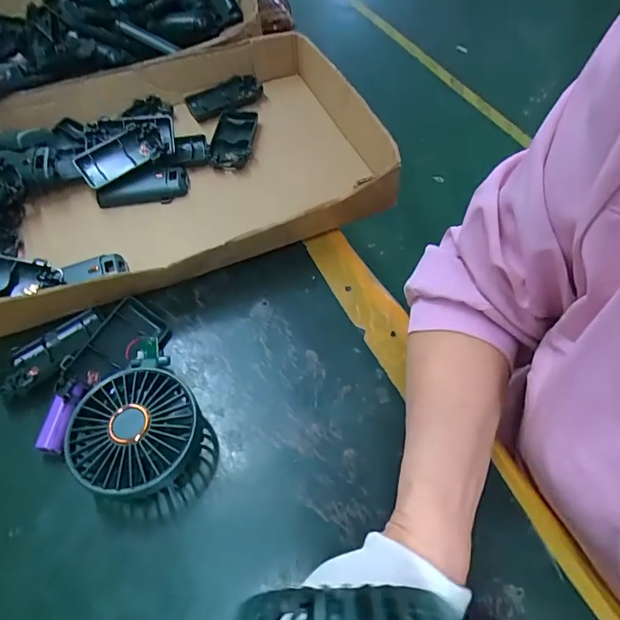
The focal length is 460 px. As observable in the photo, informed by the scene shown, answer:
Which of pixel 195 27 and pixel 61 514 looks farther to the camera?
pixel 195 27

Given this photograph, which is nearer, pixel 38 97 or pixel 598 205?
pixel 598 205

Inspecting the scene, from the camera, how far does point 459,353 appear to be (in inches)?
12.20

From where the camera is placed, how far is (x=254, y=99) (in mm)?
562

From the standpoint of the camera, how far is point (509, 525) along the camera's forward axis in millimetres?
303

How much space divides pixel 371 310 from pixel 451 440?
0.495 feet

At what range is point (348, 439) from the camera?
340 millimetres

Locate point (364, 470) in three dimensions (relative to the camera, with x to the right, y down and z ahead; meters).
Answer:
(0.039, 0.115, 0.327)

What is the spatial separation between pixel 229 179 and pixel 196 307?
0.169 meters

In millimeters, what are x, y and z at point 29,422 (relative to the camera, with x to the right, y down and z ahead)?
(-217, 87, 353)

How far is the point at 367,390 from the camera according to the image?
36.1 cm

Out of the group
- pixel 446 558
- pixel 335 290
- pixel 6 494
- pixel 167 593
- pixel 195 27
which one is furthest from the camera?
pixel 195 27

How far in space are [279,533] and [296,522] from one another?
0.045 ft

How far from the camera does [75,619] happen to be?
280 millimetres

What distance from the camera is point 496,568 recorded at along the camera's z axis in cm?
28.9

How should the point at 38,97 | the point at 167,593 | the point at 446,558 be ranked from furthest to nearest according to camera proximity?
the point at 38,97, the point at 167,593, the point at 446,558

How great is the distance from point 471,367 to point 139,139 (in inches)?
16.48

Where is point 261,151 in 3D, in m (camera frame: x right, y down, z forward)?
(-0.058, -0.188, 0.538)

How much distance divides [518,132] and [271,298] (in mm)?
1557

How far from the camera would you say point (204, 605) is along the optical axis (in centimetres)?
28.4

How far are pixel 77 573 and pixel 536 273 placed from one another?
34.4 centimetres

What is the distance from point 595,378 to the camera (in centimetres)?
22.1

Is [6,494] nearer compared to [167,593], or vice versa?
[167,593]
